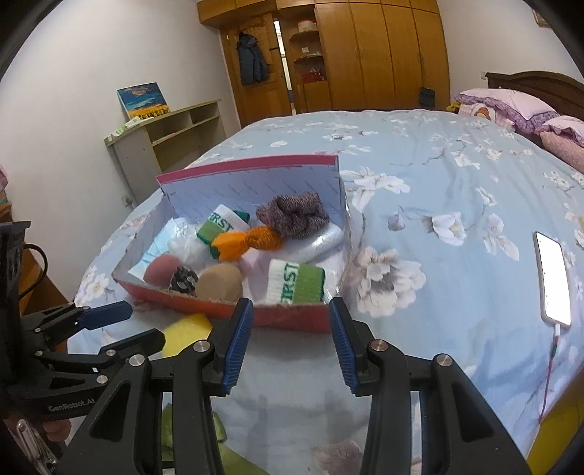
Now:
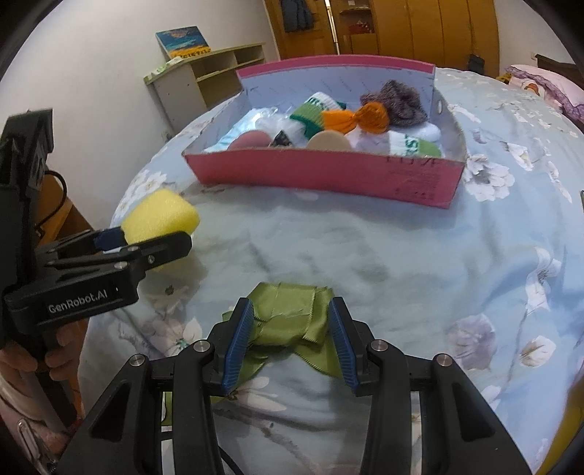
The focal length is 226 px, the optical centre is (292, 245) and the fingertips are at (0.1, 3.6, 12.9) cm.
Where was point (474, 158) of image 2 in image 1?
[381, 258]
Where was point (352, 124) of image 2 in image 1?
[245, 247]
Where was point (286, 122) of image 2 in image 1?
[193, 241]
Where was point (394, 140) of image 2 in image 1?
[273, 273]
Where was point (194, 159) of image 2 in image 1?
[120, 283]
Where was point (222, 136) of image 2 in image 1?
[145, 251]
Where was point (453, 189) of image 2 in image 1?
[331, 322]
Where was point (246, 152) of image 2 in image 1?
[151, 292]
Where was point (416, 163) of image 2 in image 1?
[284, 309]
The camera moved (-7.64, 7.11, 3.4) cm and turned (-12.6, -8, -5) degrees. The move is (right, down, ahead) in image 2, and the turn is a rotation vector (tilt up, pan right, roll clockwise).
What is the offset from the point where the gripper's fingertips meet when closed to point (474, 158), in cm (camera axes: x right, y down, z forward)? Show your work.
Match in image 1: (381, 258)
Lens distortion: too large to triangulate
Depth ≈ 17.3 cm
Right of the camera ≈ 20.0 cm
Down from the camera ≈ -9.6 cm
Offset = (right, down, depth) - fingertips = (20.0, -9.6, 17.3) - (0.1, 3.6, 12.9) = (19.9, -13.2, 4.4) cm
Is that point where the fingertips would close? no
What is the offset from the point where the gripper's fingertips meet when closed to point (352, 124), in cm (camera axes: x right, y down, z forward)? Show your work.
Match in image 1: (245, 247)
Lens distortion: too large to triangulate
Depth ≈ 20.0 cm
Right of the camera ≈ 6.1 cm
Down from the camera ≈ -12.3 cm
Offset = (right, down, depth) - fingertips = (6.1, -12.3, 20.0) - (0.1, 3.6, 12.9) = (6.0, -15.9, 7.1) cm
Is that point where the fingertips would close? no
